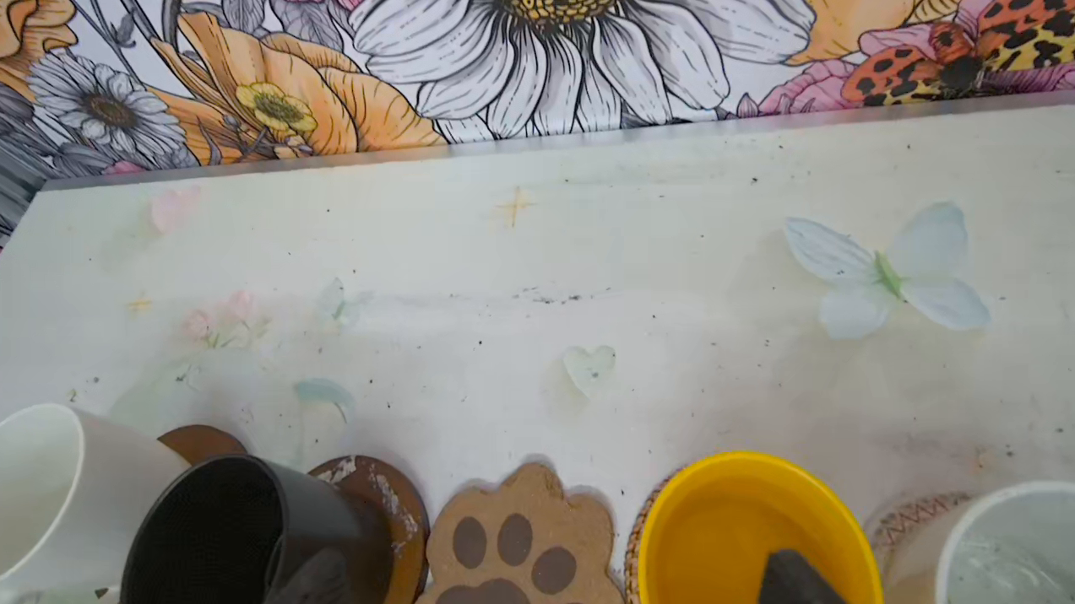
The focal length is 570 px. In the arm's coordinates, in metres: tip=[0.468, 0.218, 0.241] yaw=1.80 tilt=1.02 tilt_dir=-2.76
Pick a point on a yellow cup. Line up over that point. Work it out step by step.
Yellow cup: at (691, 585)
Spot straight below the gripper: (633, 602)
Error right in the image ≈ 0.019 m
Error up in the image ≈ 0.008 m
Image right, in the arm's axes = (cos(yaw), sin(yaw)) = (cos(1.80), sin(1.80)) = (-0.227, 0.974)
Image up, in the arm's axes = (-sin(yaw), cos(yaw)) = (-0.974, -0.227)
Move = error right × image right + error up × image up = 0.019 × (-0.227, 0.974) + 0.008 × (-0.974, -0.227) = (-0.012, 0.017) m
Goal = tip + move = (0.468, 0.218) + (-0.012, 0.017) = (0.456, 0.235) m
Distance to move = √((-0.012)² + 0.017²) = 0.021 m
Lined up already (within 0.02 m)? 0.021 ≥ 0.02, so no
